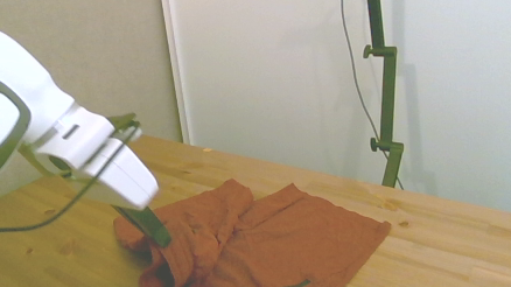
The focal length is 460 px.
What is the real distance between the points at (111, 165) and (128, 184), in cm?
2.8
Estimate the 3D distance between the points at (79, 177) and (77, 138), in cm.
10.5
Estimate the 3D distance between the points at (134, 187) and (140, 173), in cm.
1.6
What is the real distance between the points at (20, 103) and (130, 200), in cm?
15.3
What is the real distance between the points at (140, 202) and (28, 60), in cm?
20.0
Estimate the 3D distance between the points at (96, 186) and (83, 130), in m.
0.081
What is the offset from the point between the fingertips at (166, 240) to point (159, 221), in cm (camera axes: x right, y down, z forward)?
-0.8, -3.1, -1.6
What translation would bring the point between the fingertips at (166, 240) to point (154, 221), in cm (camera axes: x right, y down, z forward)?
-1.3, -3.3, -2.0
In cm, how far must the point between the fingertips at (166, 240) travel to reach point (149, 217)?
5.0
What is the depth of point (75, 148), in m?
0.476
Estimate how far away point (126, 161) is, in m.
0.489
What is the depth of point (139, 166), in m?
0.494
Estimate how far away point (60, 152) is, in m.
0.484
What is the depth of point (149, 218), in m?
0.582
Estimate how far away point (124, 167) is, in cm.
48.6
